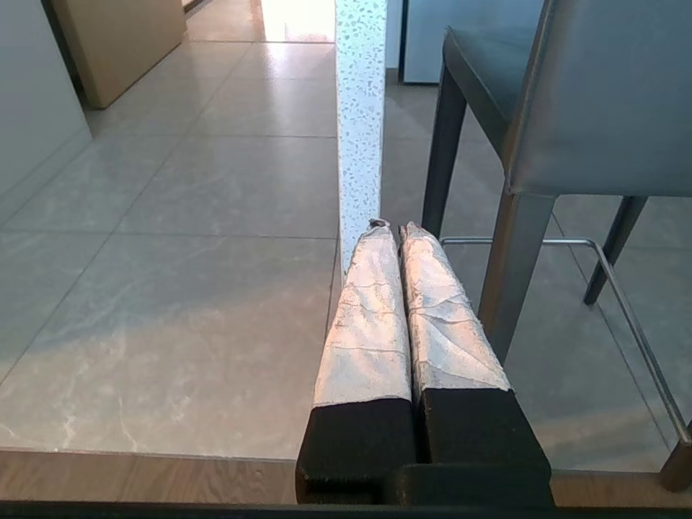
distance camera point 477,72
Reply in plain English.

That's 55.2 cm.

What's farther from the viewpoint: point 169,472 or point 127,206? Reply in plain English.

The farther one is point 127,206.

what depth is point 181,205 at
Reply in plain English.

Estimated at 138.0 cm.

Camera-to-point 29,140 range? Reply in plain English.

139.6 cm.

